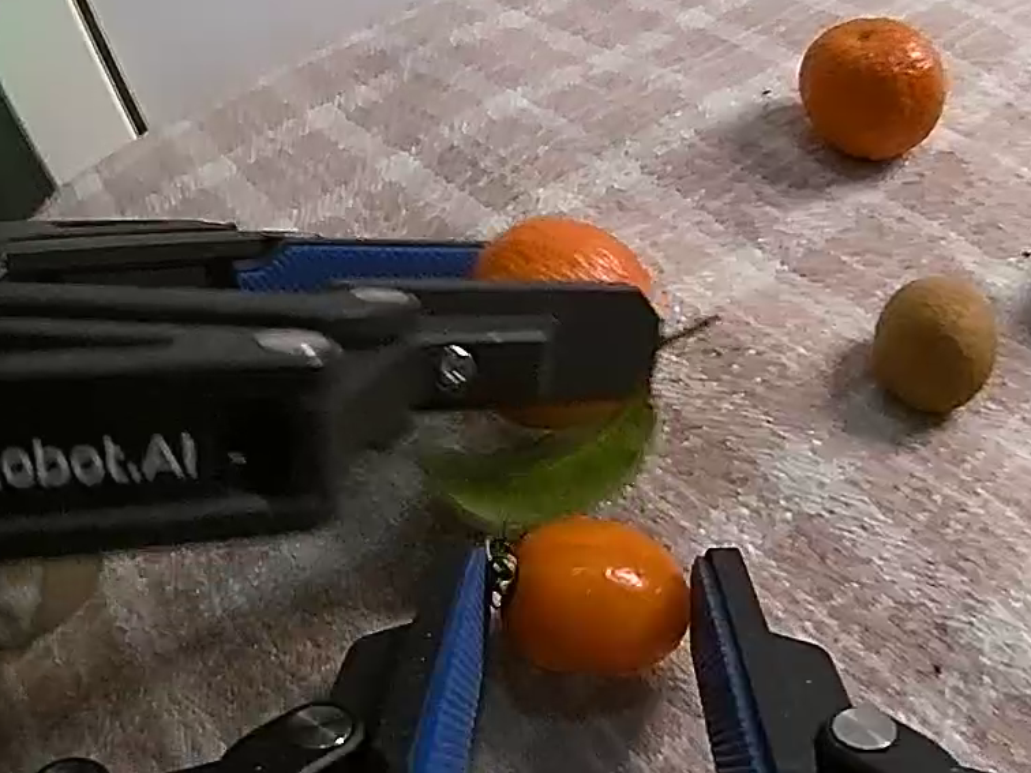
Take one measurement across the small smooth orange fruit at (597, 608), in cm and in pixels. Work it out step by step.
Real size ≈ 2.3 cm
Endpoints: (594, 675), (602, 521)
Apparent size = √((602 − 594)² + (675 − 521)²) = 154 px
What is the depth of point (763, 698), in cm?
8.2
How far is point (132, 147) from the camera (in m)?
0.27
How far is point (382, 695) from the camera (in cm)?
8.4
